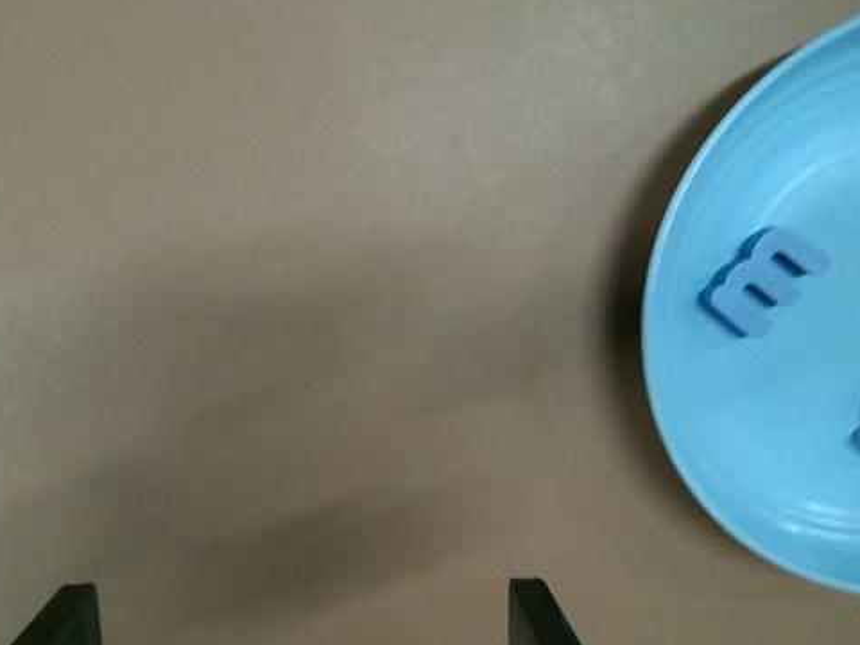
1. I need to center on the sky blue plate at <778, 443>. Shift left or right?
right
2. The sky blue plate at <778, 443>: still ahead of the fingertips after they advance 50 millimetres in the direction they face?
yep
